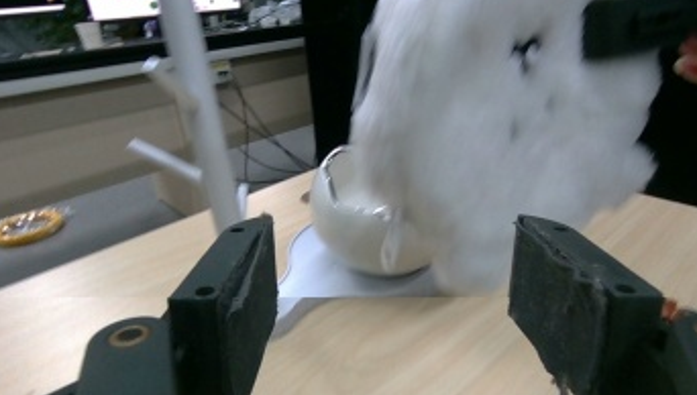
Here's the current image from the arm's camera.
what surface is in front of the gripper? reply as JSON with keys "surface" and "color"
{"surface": "tabletop", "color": "light wood"}
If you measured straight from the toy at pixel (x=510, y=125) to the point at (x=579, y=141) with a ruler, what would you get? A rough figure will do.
About 3 cm.
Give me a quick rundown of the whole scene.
Two dark gripper jaws frame a table with a glossy off-white rounded container and a white stand with pegs. A fluffy white object, apparently held by another dark gripper, hangs in front of the container. Behind are a desk with a lit screen and a cup, some loose cables, and a yellow ring-shaped item off to the left.
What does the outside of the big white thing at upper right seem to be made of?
fluffy white plush or faux fur
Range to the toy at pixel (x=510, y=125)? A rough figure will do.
About 18 cm.
